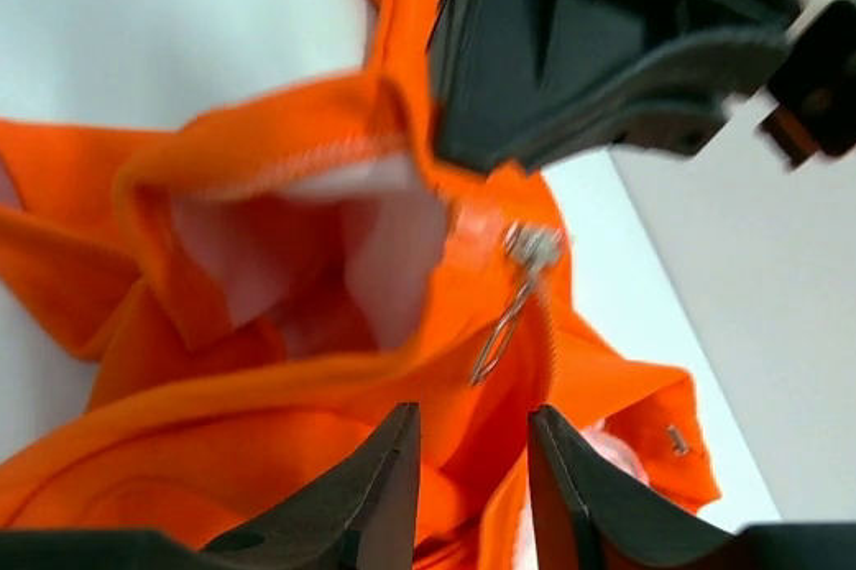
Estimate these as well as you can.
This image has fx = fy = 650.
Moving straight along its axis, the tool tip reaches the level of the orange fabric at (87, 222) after 14.9 centimeters.
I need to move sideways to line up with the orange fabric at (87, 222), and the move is 17.7 centimeters to the left.
